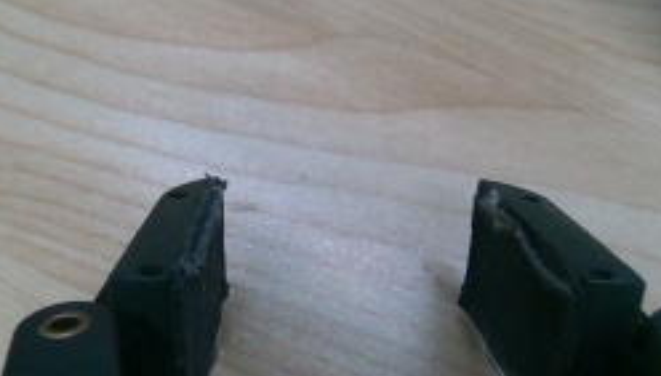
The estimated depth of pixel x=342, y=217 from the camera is 120 millimetres.
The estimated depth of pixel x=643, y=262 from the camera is 117 millimetres.
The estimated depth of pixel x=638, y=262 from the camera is 117 millimetres.
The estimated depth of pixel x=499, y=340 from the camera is 100 millimetres.
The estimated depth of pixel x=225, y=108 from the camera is 133 millimetres.
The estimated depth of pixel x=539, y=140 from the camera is 131 millimetres.
